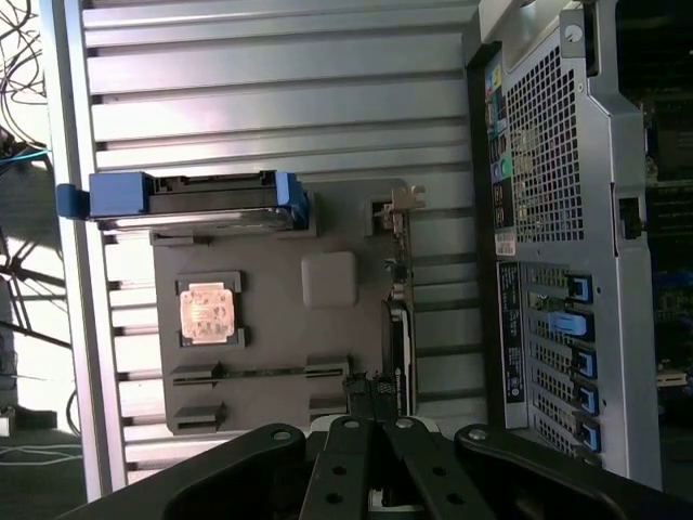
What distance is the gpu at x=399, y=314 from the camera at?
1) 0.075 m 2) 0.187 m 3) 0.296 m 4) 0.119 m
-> 3
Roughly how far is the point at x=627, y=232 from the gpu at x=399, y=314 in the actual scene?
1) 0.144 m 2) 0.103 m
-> 1
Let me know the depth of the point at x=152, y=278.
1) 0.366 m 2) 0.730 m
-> 1
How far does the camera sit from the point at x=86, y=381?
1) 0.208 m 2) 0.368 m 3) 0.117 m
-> 2
